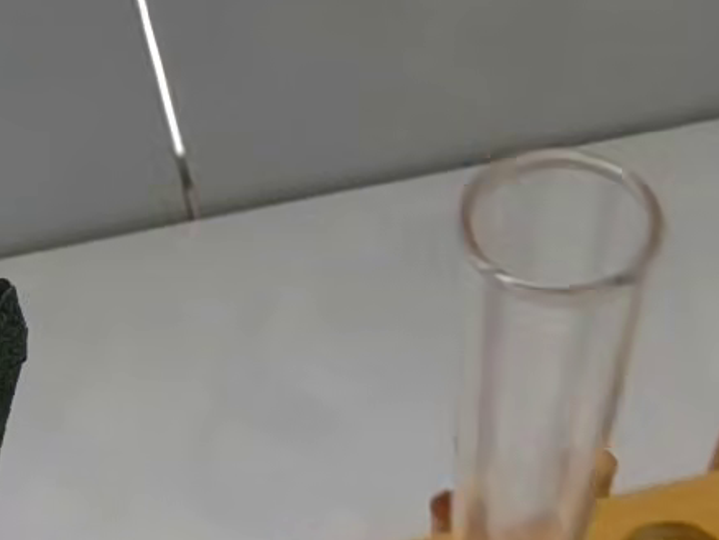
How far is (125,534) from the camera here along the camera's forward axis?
0.961 feet

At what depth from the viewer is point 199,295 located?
35.3 centimetres

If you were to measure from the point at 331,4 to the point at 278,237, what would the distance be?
82 mm

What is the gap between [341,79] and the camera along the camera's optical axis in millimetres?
353

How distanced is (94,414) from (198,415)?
0.032 m

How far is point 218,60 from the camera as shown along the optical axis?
33.6 centimetres

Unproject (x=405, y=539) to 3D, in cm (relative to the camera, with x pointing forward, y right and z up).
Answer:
(28.6, 1.2, -7.4)

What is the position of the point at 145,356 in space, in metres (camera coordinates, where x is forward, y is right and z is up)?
(0.336, -0.068, -0.028)

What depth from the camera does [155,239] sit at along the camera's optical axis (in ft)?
1.224

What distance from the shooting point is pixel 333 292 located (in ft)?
1.149

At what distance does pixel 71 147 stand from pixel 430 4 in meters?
0.124

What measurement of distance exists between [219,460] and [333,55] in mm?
133

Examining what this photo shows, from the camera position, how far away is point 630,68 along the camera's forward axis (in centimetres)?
37.4

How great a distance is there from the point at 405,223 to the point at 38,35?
5.26 inches

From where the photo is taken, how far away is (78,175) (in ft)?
1.173

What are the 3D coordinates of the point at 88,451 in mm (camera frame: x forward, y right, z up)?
(312, -81, -54)

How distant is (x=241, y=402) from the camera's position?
1.055ft
